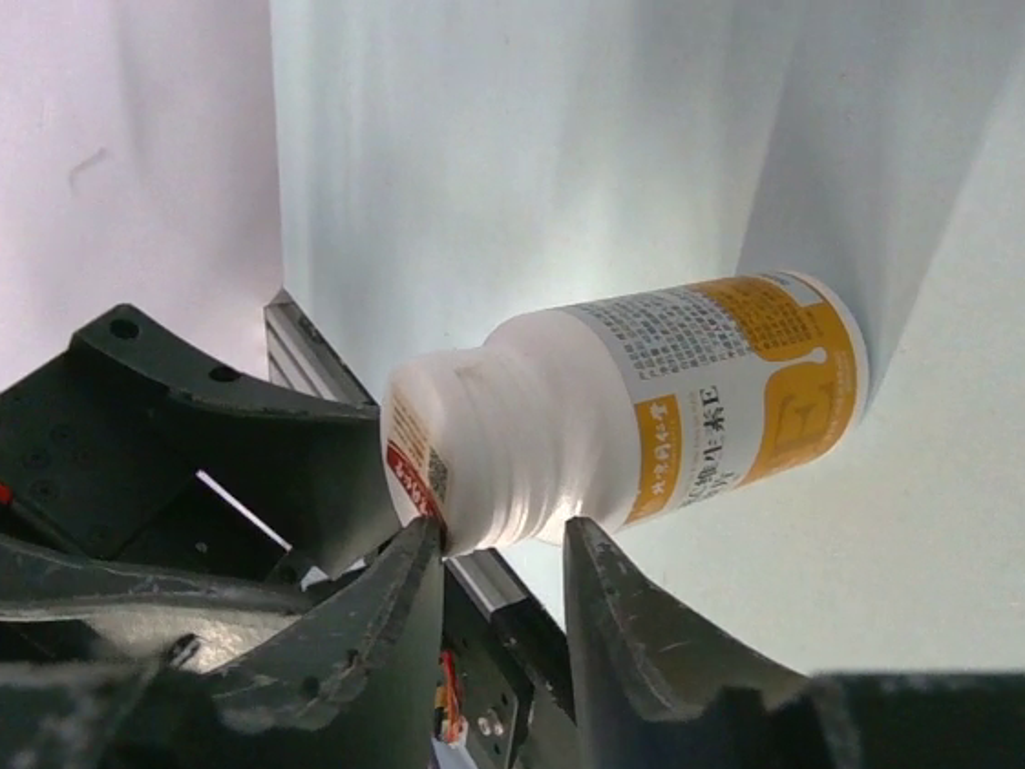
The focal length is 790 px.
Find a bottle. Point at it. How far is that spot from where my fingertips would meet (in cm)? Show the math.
Where the fingertips would meet: pixel (506, 532), depth: about 14.9 cm
Bottle: pixel (640, 400), depth: about 15.5 cm
Ahead = object depth - fingertip depth = 15.5 - 14.9 = 0.6 cm
Right of the fingertips: about 2.6 cm
Down from the fingertips: about -2.5 cm
Total distance = sqrt(ahead^2 + right^2 + down^2) = sqrt(0.6^2 + 2.6^2 + (-2.5)^2) = 3.7 cm
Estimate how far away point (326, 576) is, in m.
0.229
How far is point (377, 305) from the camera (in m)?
0.437
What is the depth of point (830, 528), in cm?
20.5
